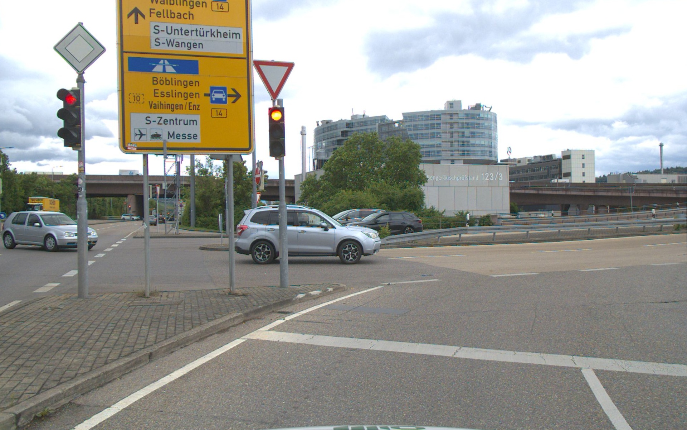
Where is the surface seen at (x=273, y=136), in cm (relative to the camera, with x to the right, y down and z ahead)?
(-143, -135, 1092)

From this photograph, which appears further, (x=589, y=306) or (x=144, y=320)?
(x=589, y=306)

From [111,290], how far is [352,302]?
5.26 m

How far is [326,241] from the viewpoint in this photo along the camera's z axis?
684 inches

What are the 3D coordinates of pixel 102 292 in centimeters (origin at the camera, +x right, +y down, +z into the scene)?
(-483, 152, 1134)

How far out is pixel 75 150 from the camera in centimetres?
946

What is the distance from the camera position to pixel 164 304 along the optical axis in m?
8.90

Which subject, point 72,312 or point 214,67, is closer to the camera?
point 72,312

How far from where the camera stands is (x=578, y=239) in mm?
28652

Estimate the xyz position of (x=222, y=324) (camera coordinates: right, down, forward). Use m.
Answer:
(-1.59, 1.35, 7.23)

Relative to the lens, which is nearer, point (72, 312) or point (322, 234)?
point (72, 312)

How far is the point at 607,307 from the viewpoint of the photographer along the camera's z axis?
9.21m

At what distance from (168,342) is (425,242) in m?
20.7

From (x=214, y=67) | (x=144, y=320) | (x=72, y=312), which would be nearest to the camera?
(x=144, y=320)

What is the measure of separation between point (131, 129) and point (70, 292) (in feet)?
12.5

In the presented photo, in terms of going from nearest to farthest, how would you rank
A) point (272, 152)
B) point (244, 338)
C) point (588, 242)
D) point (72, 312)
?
point (244, 338), point (72, 312), point (272, 152), point (588, 242)

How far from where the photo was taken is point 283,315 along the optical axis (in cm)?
844

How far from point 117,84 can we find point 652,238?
85.4ft

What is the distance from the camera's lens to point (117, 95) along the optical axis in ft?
31.4

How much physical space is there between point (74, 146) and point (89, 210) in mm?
1052

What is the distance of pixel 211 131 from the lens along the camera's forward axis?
1009cm

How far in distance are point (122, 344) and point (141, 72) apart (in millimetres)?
5287

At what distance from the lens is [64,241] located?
71.5 ft
